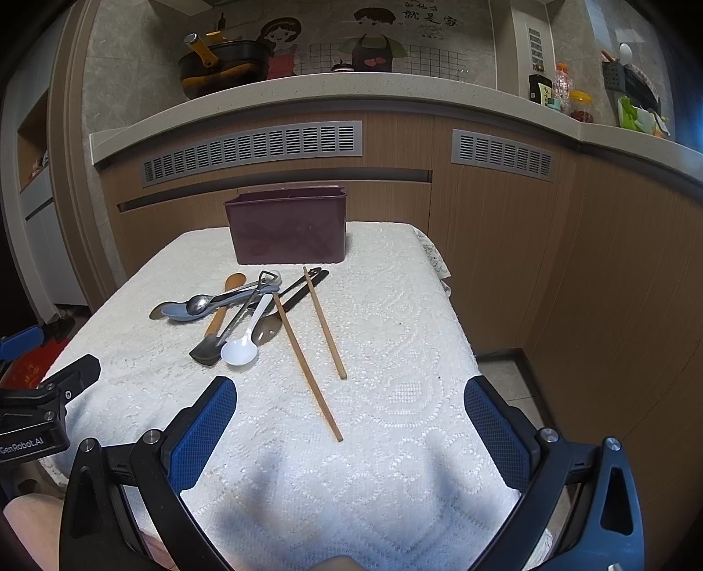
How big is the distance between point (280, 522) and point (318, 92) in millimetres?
621

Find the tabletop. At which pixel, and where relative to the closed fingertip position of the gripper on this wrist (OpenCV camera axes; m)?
(396, 352), offset (0.044, 0.016, 0.127)

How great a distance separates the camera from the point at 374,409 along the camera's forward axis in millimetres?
202

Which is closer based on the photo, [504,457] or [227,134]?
[504,457]

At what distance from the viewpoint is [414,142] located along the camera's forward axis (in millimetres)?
490

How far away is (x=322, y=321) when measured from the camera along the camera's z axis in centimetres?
29.3

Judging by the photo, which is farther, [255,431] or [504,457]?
[255,431]

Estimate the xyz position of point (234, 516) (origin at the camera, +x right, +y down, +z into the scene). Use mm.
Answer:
(-75, 143, 121)

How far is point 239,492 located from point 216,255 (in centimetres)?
42.1

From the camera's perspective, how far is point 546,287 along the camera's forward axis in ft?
2.16

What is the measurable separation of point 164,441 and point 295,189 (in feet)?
1.40

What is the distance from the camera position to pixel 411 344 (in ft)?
0.87

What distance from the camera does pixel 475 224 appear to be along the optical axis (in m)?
0.58

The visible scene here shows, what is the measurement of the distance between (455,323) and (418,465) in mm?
174

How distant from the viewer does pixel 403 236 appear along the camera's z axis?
0.51 metres

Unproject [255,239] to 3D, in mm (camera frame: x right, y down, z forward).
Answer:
(-146, -91, 392)

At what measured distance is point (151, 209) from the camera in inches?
22.57

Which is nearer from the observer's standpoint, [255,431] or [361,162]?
[255,431]
